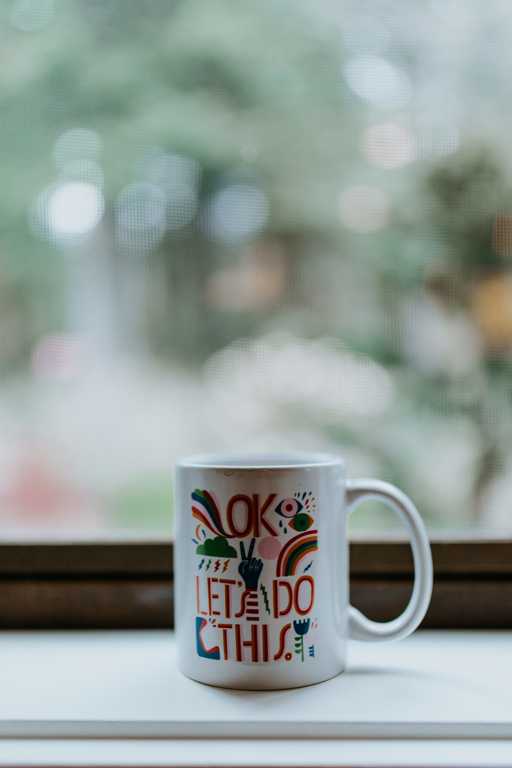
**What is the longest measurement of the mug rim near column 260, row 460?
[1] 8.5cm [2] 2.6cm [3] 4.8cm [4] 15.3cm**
[1]

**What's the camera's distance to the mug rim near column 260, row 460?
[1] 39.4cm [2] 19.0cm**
[1]

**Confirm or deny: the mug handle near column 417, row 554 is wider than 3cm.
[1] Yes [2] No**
[1]

